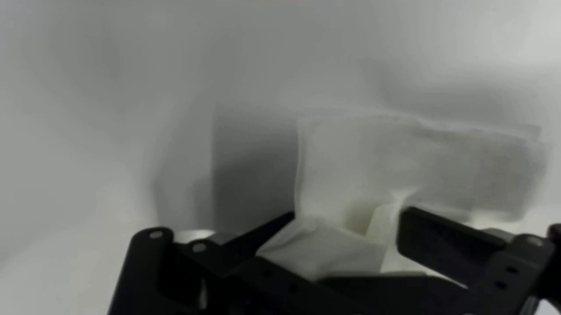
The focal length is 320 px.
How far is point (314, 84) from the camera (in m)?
0.120
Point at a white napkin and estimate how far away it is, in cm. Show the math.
Location: (384, 161)
Endpoints: (296, 199), (537, 184)
Apparent size = sqrt((537 - 296)**2 + (199 - 184)**2) = 241 px
Physical size ~ 10.7 cm
Depth = focal length * physical size / apparent size = 320 * 10.7 / 241 = 14.2 cm
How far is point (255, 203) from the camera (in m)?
0.136
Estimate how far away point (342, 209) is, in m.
0.135
